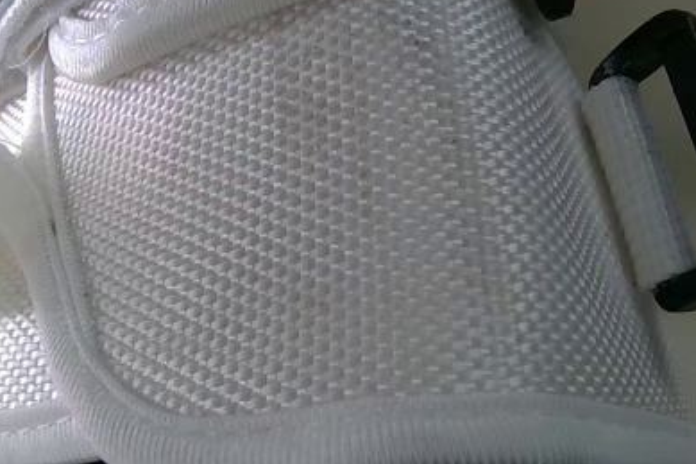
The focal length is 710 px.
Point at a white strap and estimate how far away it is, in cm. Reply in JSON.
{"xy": [637, 178], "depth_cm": 9.1}
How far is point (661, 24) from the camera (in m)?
0.101
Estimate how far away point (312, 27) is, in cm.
7.1
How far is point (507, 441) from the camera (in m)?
0.059
